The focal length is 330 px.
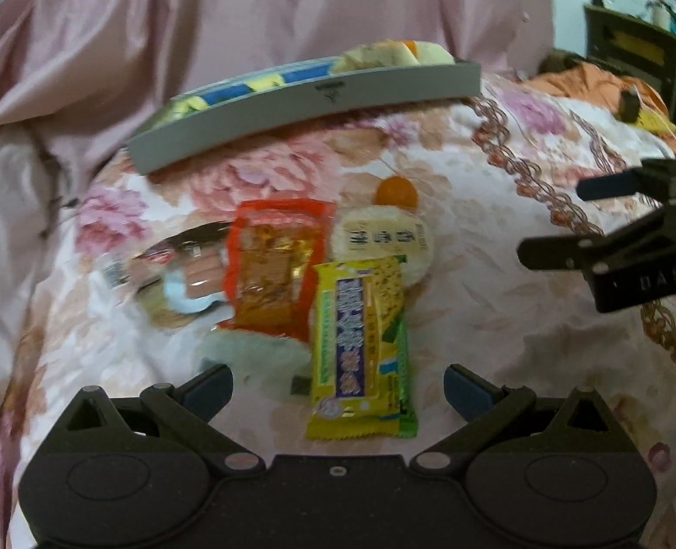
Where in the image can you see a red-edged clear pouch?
(276, 267)

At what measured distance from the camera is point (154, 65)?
35.1cm

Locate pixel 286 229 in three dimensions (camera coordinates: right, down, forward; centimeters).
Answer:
(-3.8, -3.3, 23.5)

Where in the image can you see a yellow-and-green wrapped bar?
(361, 346)

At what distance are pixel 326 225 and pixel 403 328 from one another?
0.104 m

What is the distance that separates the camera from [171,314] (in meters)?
0.206

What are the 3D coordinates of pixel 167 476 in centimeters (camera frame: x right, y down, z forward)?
(-3.3, 3.8, 4.8)

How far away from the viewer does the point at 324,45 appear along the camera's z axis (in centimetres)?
48.3

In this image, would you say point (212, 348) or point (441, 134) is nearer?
point (212, 348)

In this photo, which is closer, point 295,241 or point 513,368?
point 513,368

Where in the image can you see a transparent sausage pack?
[177,267]

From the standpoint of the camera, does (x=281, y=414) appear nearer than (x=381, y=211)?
Yes

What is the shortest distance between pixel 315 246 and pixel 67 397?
0.702 ft

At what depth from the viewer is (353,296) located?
18.4 centimetres

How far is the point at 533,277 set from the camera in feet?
0.679

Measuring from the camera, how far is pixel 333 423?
0.153m

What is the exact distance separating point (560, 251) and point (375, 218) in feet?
0.429

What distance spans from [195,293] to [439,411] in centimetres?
16.8

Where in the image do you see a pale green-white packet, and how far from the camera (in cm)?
(252,359), 18.3 cm

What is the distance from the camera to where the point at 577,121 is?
30.4cm

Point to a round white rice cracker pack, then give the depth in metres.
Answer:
(385, 241), 0.218 metres

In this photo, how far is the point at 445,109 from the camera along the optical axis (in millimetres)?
291
